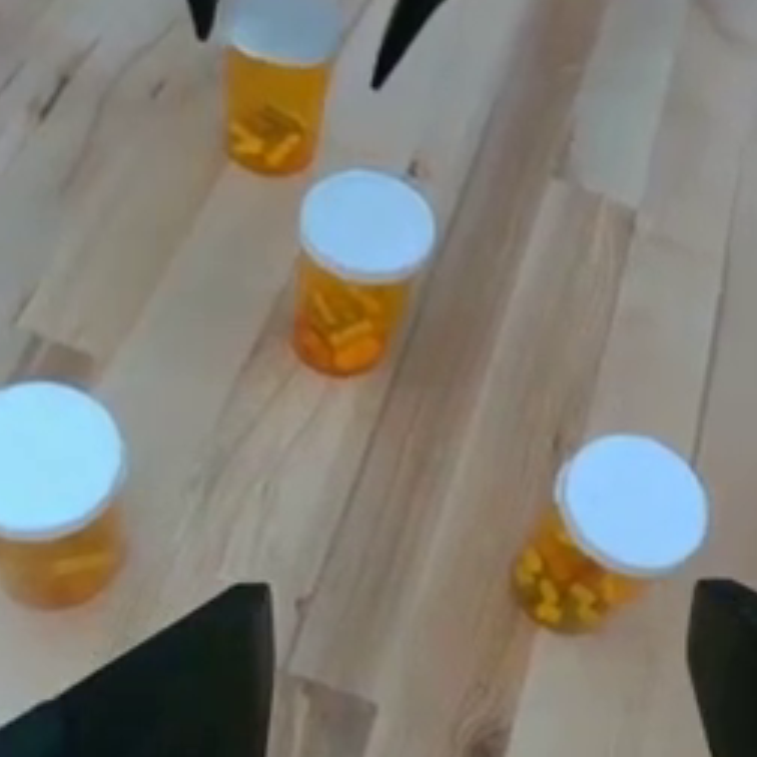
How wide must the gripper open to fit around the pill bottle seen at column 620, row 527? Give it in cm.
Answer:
3.7 centimeters
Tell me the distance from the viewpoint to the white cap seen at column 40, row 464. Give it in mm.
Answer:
Approximately 257 millimeters.
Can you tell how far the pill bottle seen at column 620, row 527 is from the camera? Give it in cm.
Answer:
Somewhere near 28.4 centimeters.
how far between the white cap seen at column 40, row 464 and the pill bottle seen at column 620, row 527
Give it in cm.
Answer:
Around 16.3 centimeters, point to point.
